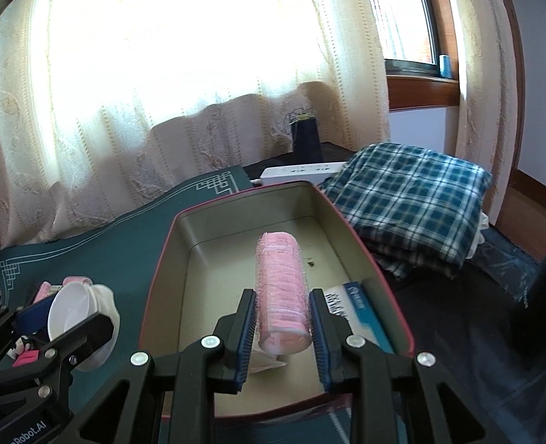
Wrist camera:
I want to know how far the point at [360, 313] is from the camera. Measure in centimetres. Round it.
Estimated at 16 centimetres.
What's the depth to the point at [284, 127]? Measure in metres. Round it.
0.51 metres.
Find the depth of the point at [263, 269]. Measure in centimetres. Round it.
I'd estimate 12 centimetres.
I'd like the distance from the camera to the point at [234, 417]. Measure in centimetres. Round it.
The camera is 9 centimetres from the point at [234, 417].
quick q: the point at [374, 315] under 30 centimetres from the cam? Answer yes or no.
yes
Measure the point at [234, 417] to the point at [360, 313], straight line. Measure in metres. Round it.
About 0.12 metres.
